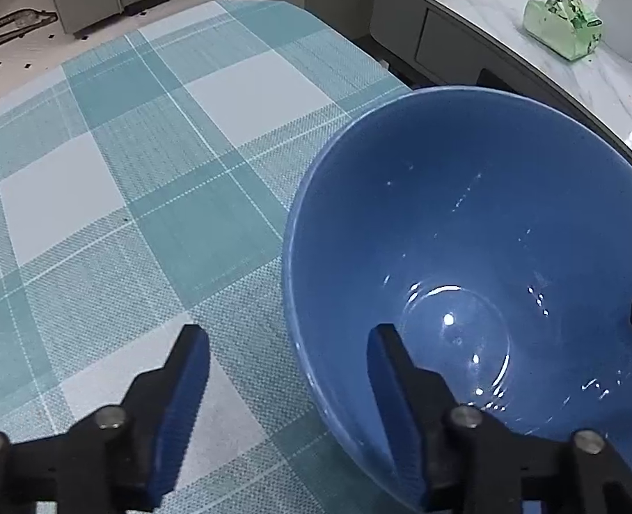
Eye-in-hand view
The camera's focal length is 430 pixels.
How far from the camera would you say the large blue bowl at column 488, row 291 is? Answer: Depth: 19.4 cm.
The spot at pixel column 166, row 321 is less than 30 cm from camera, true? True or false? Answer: true
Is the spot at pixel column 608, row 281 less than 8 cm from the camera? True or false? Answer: false
